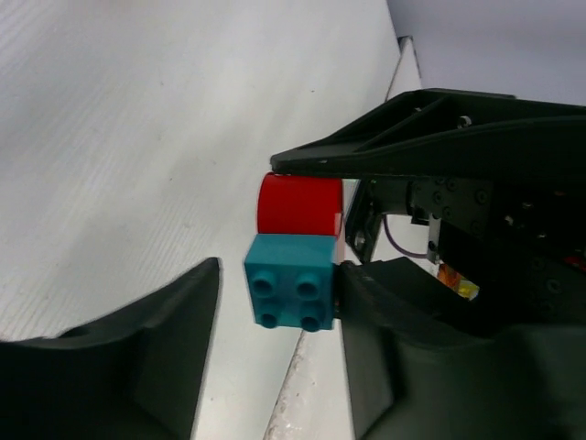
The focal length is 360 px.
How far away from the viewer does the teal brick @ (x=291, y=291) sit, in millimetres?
127
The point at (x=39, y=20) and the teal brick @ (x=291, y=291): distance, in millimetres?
181
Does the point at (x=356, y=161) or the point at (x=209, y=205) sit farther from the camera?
point at (x=209, y=205)
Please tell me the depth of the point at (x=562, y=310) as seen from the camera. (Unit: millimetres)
128
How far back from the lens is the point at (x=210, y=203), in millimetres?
278
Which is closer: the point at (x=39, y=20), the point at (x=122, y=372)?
point at (x=122, y=372)
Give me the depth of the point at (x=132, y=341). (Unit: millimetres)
71
